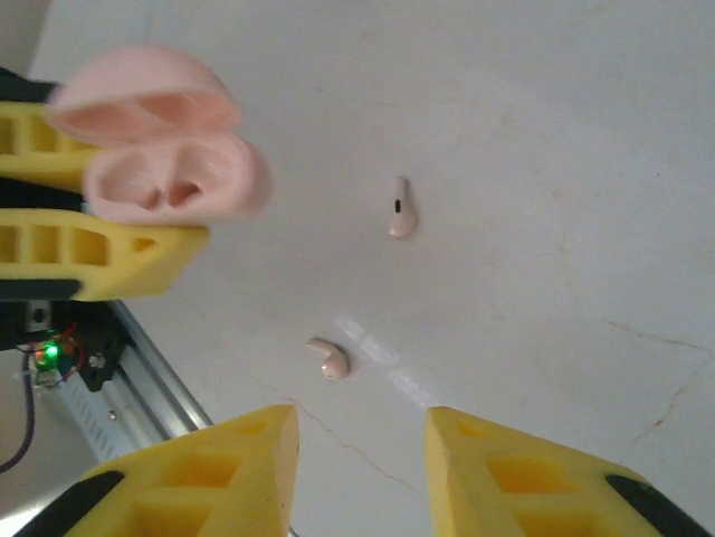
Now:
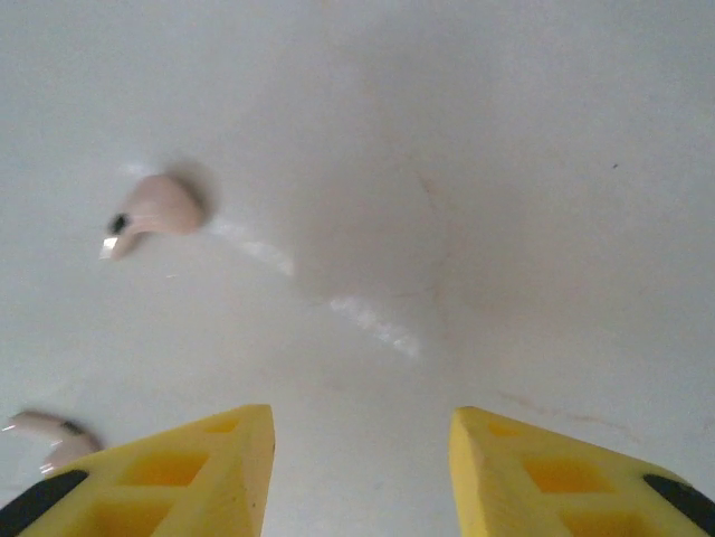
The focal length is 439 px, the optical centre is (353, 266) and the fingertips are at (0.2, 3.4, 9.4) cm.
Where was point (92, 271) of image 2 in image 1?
[374, 242]
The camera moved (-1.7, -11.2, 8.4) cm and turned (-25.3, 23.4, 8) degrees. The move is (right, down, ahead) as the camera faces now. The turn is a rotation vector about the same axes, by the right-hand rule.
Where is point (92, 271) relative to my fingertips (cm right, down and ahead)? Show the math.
Same point in image 1: (374, 242)
Lens distortion: small
Without the rotation = (374, 242) rotated by (25.3, -23.4, -8) degrees = (153, 27)
Parallax in y = 27 − 271 = -244 px
Pixels from centre = 27 − 266 = -239 px
Depth = (focal length × move down − pixels from centre × move ahead) ÷ parallax = (439 × (-11.2) − (-239) × 8.4) ÷ (-244) = (-4916.8 − (-2007.6)) ÷ (-244) = -2909.2 ÷ (-244) = 11.9 cm
Right of the camera = (x − centre x) × depth ÷ focal length = (92 − 353) × 11.9 ÷ 439 = -7.1 cm
Down from the camera = (y − centre y) × depth ÷ focal length = (271 − 266) × 11.9 ÷ 439 = 0.1 cm
From the fingertips = (right, down, depth) − fingertips = (-7.1, 0.1, 11.9) − (0.2, 3.4, 9.4) = (-7.3, -3.3, 2.5) cm
Is that point where the fingertips would close? no
